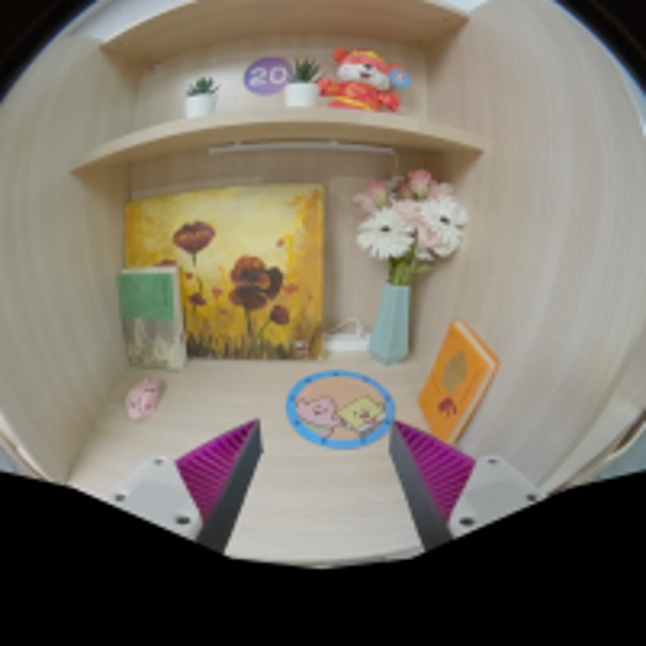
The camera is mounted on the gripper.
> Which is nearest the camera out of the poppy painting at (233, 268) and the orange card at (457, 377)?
the orange card
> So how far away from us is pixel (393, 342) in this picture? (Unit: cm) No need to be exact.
about 61 cm
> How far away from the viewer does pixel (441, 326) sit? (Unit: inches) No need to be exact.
about 22 in
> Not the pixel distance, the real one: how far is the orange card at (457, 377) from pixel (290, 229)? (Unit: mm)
about 433 mm
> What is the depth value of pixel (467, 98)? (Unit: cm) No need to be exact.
about 32 cm
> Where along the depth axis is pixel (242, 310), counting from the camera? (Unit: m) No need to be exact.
about 0.62 m
